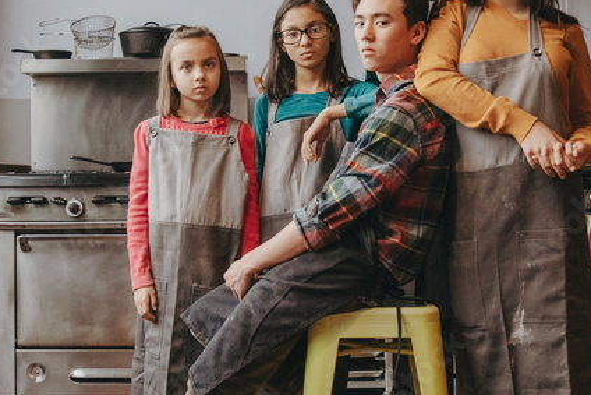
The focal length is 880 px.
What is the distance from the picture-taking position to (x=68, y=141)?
365 cm

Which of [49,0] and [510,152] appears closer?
[510,152]

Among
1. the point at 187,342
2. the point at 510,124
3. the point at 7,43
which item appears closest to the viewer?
the point at 510,124

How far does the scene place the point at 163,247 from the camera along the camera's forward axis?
2175 mm

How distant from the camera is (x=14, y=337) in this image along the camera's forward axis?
10.2 feet

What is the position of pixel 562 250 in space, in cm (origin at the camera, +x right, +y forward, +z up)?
(56, 184, -11)

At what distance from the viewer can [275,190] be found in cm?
225

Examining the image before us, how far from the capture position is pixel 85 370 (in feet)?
10.2

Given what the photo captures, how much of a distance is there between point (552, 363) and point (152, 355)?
0.94 m

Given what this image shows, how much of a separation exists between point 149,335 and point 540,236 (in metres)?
0.97

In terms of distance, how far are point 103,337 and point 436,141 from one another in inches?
67.5

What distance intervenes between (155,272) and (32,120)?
5.68 feet

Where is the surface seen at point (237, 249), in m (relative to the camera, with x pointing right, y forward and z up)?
(-0.15, 2.20, -0.13)

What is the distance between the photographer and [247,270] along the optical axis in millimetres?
1898

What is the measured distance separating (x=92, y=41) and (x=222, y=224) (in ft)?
6.14

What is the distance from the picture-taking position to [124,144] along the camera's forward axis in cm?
365

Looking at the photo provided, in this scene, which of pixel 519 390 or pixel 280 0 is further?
pixel 280 0

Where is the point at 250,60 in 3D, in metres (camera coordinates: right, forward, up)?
(-0.20, 3.85, 0.61)

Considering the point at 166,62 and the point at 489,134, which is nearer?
the point at 489,134

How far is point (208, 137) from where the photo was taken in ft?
7.23

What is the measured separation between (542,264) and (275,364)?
23.6 inches

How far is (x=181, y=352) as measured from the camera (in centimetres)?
214

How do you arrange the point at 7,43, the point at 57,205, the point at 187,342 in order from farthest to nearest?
the point at 7,43
the point at 57,205
the point at 187,342
